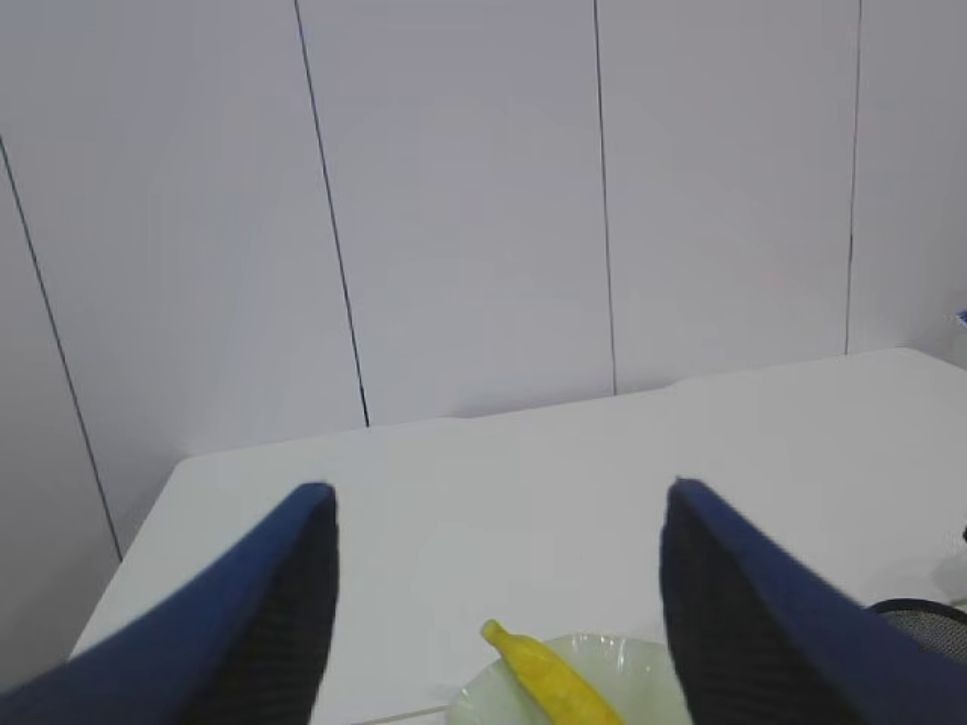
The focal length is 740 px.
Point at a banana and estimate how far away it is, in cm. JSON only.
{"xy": [552, 677], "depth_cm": 53.6}
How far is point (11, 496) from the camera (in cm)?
109.2
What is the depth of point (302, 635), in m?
0.101
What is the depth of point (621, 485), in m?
0.894
